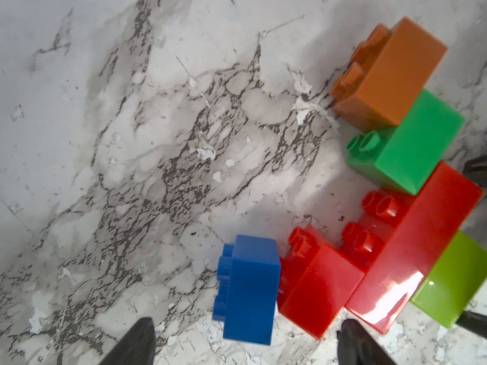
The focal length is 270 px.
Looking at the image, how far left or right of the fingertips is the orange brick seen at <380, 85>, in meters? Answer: My estimate is 0.049 meters to the right.
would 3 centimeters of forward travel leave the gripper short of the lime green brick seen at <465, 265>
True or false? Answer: False.
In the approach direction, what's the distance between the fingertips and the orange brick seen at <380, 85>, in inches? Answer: 1.5 inches ahead.
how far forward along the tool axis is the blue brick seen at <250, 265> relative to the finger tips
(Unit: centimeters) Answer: 1.4 centimeters more.
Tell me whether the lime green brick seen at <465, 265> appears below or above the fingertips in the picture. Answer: In the picture, the lime green brick seen at <465, 265> is above the fingertips.
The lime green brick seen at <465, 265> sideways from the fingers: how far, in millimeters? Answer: From here, 87 millimeters to the right.
